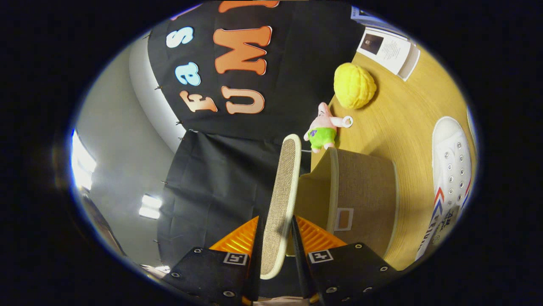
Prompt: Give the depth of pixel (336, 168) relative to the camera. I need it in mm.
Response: 197 millimeters.

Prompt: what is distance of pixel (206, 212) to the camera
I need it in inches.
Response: 37.6 inches.

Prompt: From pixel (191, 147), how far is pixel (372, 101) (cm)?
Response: Just about 144.1 centimeters.

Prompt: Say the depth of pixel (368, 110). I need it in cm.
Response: Somewhere near 33.3 centimeters.

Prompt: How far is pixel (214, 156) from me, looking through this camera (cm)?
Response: Estimated at 116.9 centimeters.

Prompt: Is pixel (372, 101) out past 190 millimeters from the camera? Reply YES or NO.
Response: YES

